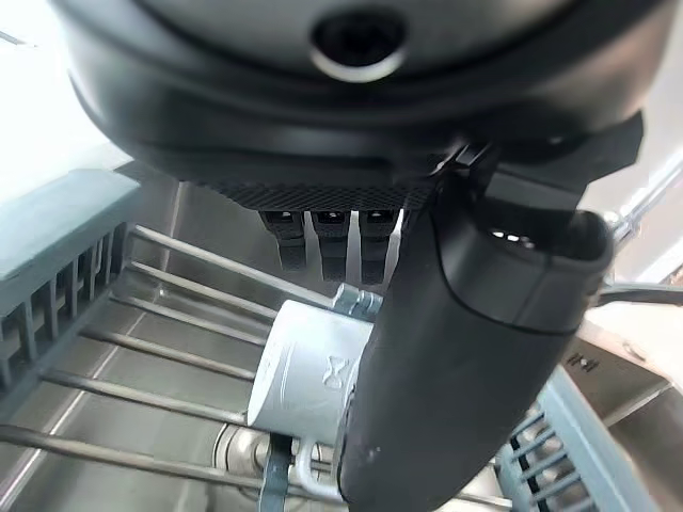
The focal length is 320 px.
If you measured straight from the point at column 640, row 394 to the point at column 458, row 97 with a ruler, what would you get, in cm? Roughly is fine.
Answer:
I'd say 58 cm.
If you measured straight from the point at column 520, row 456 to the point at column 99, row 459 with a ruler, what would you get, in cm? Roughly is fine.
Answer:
I'd say 28 cm.
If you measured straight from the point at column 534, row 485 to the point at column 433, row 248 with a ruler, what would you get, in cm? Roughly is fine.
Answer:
I'd say 27 cm.
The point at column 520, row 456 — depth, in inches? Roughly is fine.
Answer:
Around 10 in.
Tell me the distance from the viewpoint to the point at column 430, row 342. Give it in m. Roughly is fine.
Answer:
The camera is 0.06 m from the point at column 430, row 342.
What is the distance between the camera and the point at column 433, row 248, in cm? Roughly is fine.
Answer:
It's 6 cm away.
